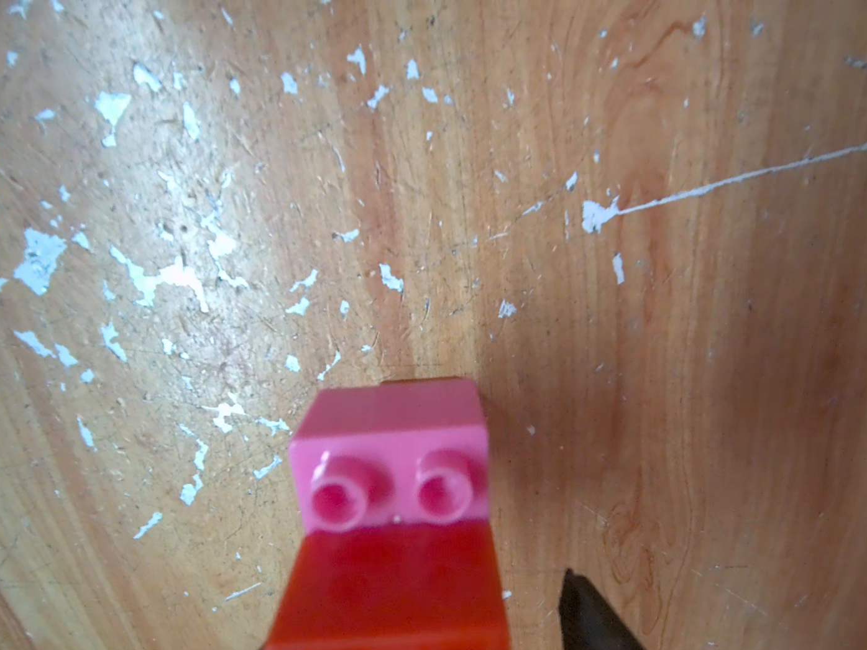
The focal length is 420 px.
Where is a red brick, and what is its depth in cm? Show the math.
Pixel: (388, 600)
Opposite edges: (269, 637), (506, 620)
Apparent size = sqrt((506 - 269)**2 + (637 - 620)**2) = 238 px
Real size ~ 3.1 cm
Depth = focal length * real size / apparent size = 420 * 3.1 / 238 = 5.5 cm
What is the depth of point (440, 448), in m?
0.07
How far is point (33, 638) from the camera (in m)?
0.20
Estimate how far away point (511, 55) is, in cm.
13.1
